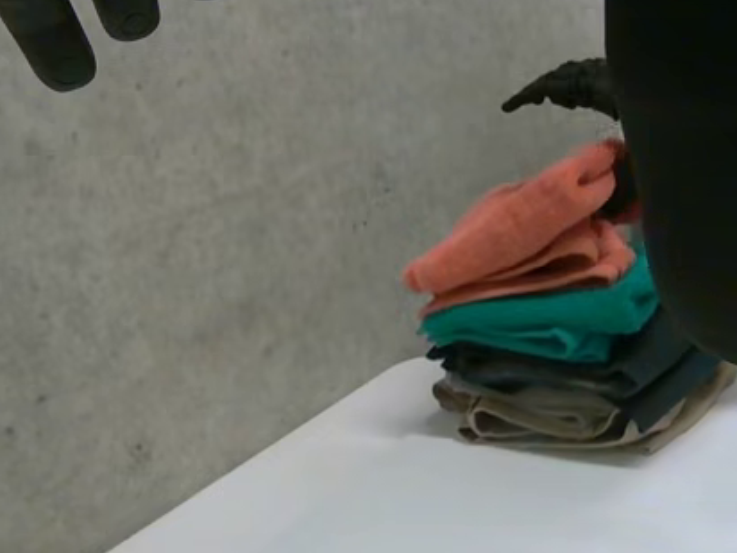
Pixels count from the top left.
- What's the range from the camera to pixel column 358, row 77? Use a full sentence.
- The range from the camera to pixel column 358, row 77 is 103.8 cm.
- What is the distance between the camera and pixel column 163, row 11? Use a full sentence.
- Looking through the camera, pixel column 163, row 11 is about 79.0 cm away.
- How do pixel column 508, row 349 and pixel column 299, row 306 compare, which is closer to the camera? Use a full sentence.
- Measured from the camera, the closer of pixel column 508, row 349 and pixel column 299, row 306 is pixel column 508, row 349.
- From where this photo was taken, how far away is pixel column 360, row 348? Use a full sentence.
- The range from the camera to pixel column 360, row 348 is 99.2 cm.
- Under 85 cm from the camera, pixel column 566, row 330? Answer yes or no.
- Yes
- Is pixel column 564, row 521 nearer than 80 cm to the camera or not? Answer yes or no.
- Yes
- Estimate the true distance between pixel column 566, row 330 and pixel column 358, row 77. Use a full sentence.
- The Euclidean distance from pixel column 566, row 330 to pixel column 358, row 77 measures 58.7 cm.
